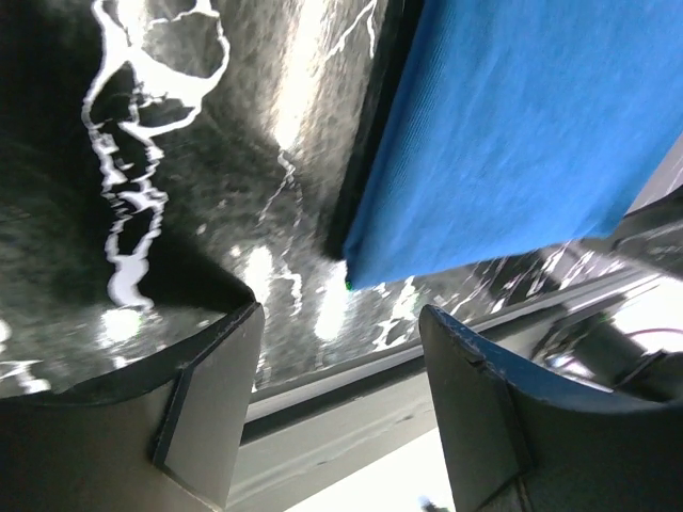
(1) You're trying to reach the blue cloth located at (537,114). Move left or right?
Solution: right
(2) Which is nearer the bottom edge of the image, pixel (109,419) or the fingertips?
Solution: pixel (109,419)
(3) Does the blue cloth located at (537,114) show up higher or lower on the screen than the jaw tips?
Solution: higher
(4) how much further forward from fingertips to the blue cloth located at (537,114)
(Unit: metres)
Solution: around 0.06 m
